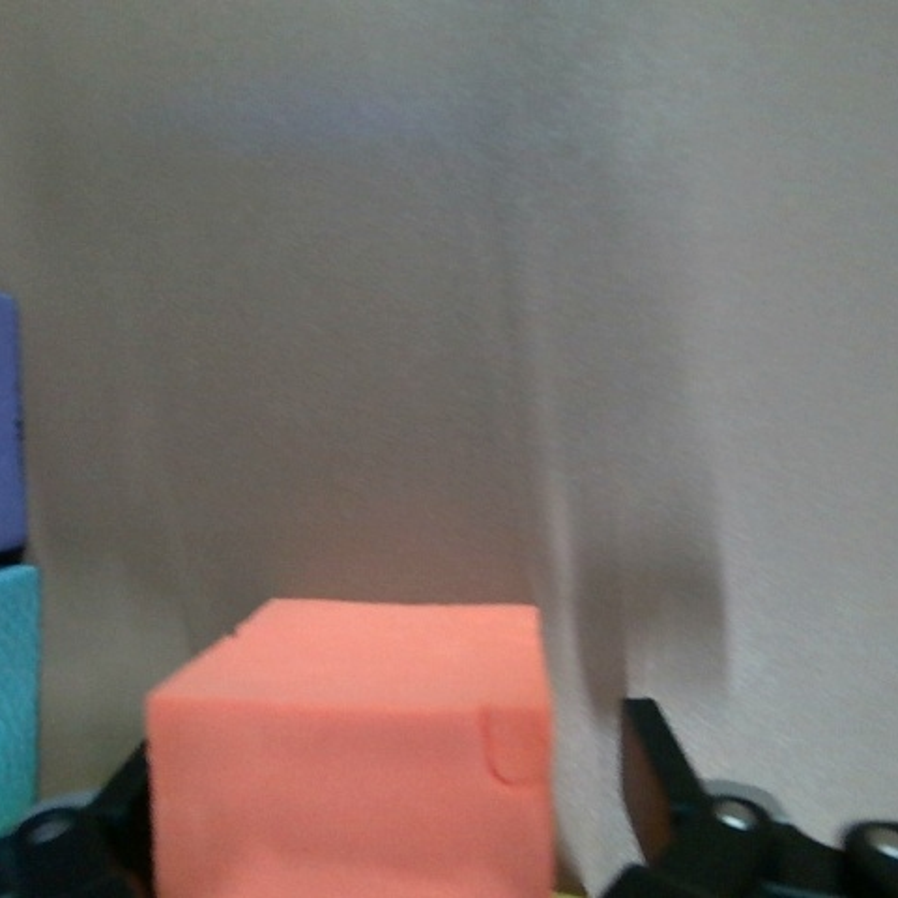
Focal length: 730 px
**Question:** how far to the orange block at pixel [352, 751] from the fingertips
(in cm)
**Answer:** 6.2 cm in a straight line.

